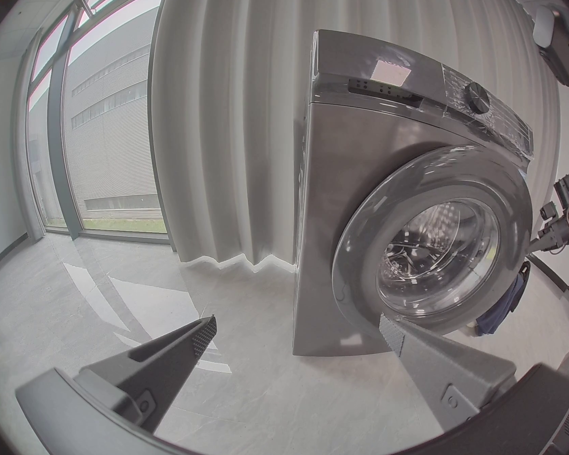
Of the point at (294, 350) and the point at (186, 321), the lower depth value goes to the point at (294, 350).
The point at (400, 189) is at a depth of 233 mm.
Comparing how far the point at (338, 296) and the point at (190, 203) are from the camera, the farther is the point at (190, 203).
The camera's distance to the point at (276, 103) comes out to 662 mm.
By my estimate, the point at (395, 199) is 243 mm from the camera.
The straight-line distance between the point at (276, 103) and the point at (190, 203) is 653 mm.
